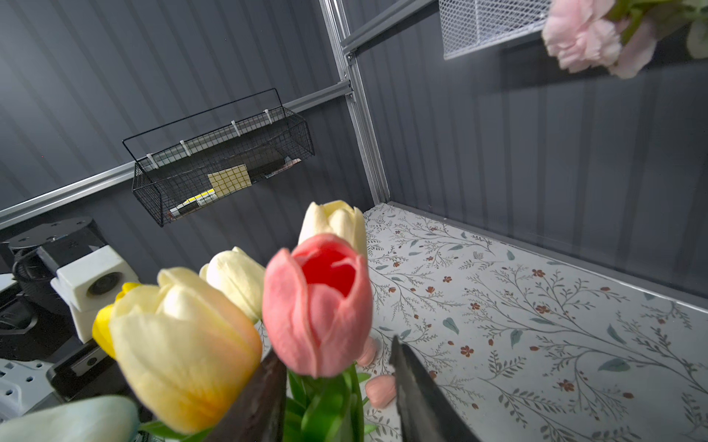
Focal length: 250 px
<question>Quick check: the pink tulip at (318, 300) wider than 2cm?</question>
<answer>Yes</answer>
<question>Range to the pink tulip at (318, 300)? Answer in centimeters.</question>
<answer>6.9</answer>
